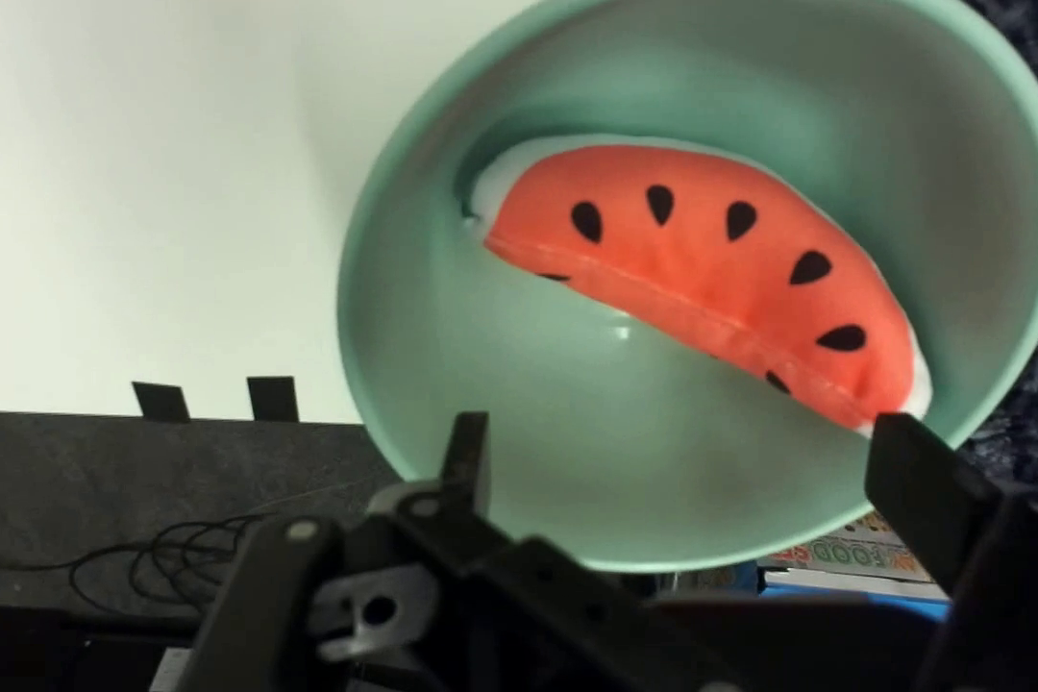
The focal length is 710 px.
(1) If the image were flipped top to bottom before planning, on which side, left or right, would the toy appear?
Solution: Right
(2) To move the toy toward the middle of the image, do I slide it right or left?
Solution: Left
